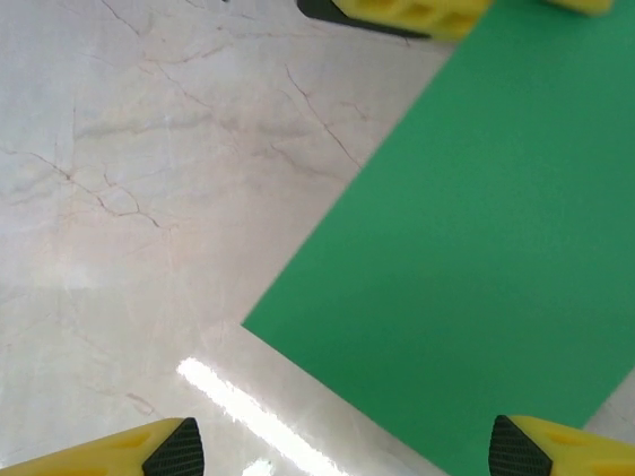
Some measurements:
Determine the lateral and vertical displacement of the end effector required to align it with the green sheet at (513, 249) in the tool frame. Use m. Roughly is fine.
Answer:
right: 0.04 meters and up: 0.03 meters
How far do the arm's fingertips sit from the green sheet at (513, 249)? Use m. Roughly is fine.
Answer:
0.07 meters
